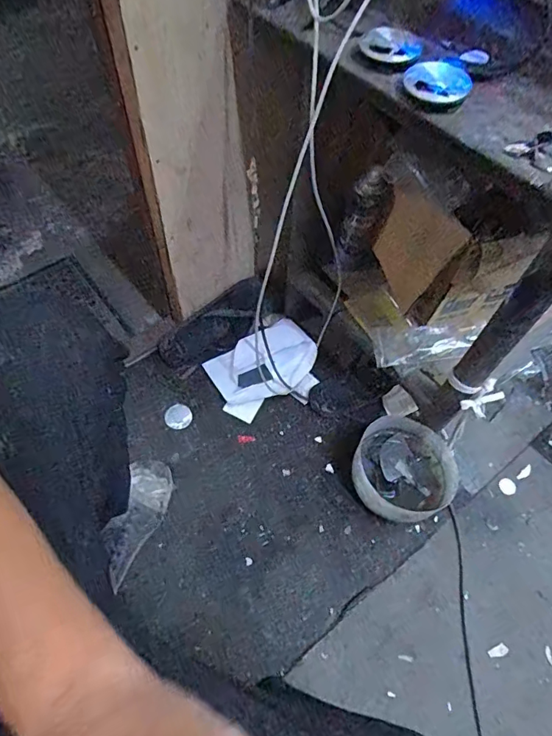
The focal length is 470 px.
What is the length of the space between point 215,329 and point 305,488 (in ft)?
1.106

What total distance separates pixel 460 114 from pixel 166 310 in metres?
0.677

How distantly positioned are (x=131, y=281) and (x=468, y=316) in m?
0.653

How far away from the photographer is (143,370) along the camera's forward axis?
88.3 cm

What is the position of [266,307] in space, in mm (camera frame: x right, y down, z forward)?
(-19, -120, 926)

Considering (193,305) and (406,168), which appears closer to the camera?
(406,168)

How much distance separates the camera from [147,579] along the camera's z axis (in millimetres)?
662

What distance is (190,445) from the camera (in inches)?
32.44

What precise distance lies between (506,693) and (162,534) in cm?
54.1

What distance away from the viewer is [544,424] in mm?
873

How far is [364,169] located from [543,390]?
0.563 m

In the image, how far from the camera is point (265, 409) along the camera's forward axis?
86.2 centimetres

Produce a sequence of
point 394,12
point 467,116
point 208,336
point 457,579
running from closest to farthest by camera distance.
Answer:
1. point 467,116
2. point 394,12
3. point 457,579
4. point 208,336

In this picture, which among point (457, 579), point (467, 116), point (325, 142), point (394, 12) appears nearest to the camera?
point (467, 116)

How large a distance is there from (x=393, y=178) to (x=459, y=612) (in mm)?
662

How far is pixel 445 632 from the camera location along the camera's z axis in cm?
68.8

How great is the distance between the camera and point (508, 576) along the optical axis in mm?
739

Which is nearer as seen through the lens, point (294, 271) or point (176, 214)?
point (176, 214)

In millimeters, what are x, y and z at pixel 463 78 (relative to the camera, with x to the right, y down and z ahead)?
(163, -251, 403)

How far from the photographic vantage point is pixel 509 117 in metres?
0.408

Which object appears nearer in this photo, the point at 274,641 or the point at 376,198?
the point at 274,641

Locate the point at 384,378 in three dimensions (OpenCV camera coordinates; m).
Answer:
(0.206, 0.019, 0.889)

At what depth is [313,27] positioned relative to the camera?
47.0 cm
